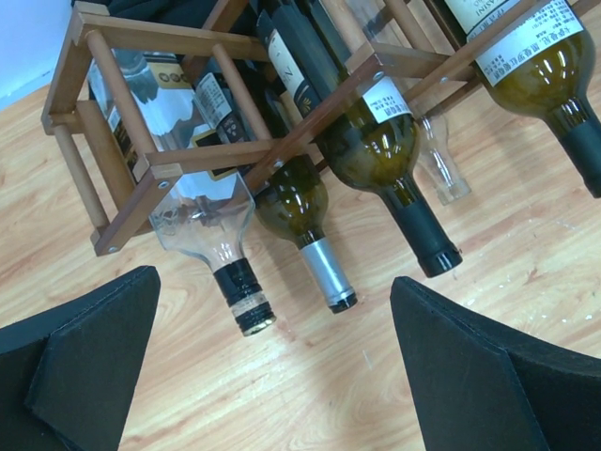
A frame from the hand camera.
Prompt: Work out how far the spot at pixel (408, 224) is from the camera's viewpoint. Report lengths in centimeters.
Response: 31.0 cm

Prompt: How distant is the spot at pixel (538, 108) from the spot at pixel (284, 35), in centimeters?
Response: 20.6 cm

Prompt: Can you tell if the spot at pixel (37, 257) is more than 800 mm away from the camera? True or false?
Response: False

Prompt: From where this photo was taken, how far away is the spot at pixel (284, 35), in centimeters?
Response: 31.6 cm

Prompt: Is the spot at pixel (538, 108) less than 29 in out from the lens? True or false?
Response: True

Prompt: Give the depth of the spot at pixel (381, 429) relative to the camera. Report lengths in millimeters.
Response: 444 mm

